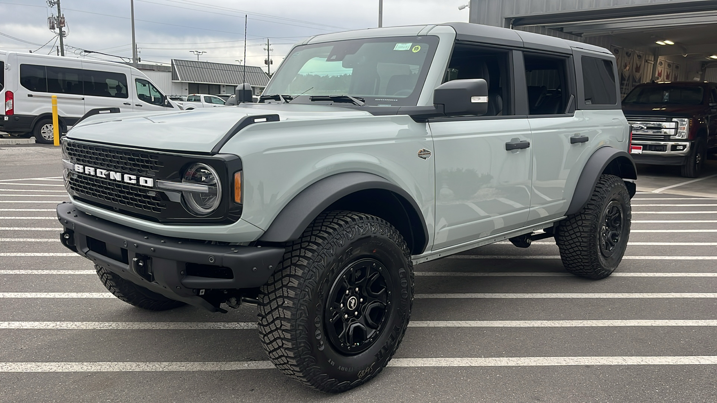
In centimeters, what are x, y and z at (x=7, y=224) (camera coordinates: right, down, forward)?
(-398, 26, 675)

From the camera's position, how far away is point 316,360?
2.81 m

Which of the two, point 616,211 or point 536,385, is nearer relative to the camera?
point 536,385

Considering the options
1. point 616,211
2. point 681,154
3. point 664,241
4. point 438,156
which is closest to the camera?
point 438,156

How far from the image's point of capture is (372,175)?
10.0ft

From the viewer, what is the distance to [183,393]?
118 inches

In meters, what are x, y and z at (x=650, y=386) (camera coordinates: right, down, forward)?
(1.54, 0.98, 3.14)

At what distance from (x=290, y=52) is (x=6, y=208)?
5.18 m

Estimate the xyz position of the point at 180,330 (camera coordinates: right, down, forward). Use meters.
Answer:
(-1.15, 0.83, 3.84)

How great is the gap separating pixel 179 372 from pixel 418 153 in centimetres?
178

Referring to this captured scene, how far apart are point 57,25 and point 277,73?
5241cm

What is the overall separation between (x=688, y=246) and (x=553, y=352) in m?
3.83

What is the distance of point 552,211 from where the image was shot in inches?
178

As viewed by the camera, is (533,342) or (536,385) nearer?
(536,385)

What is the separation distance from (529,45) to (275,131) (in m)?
2.40

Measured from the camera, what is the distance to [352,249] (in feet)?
9.48

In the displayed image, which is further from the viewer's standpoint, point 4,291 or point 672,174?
point 672,174

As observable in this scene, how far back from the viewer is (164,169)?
104 inches

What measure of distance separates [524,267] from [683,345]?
1.94 metres

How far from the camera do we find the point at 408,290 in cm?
323

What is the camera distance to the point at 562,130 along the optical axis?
4457 millimetres

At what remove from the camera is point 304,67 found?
168 inches

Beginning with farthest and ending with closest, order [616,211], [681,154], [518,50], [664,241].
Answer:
[681,154]
[664,241]
[616,211]
[518,50]
